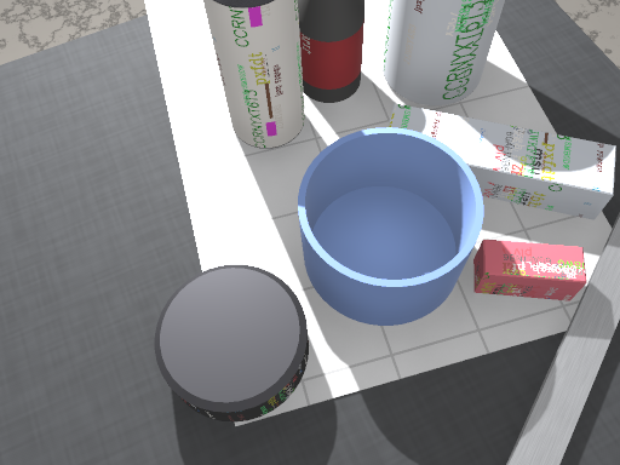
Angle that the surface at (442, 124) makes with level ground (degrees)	0 degrees
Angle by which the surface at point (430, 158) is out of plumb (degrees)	0 degrees
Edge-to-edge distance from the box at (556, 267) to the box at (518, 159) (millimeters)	38 millimetres
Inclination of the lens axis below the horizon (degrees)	62 degrees
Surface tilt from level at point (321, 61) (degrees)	90 degrees
